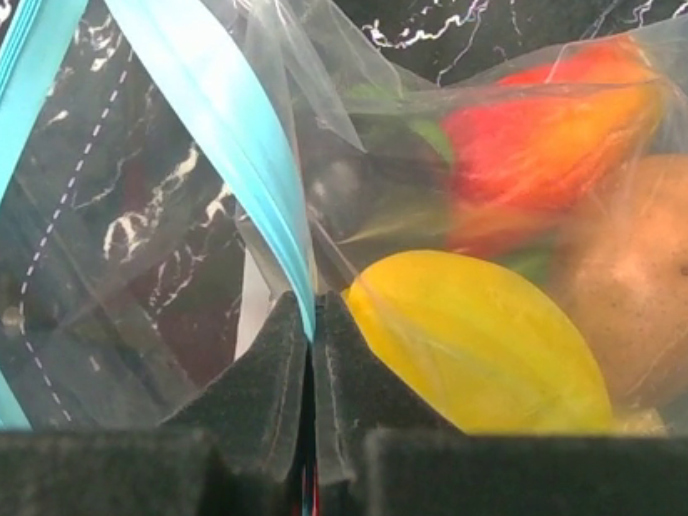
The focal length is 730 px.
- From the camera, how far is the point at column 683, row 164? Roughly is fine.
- ~284 mm
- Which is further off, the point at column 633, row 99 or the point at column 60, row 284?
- The point at column 60, row 284
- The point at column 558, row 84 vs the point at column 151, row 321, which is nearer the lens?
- The point at column 558, row 84
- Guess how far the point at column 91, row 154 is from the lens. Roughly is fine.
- ~447 mm
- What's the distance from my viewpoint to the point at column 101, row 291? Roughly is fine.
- ~434 mm
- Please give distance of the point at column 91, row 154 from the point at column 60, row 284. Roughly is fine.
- ~84 mm
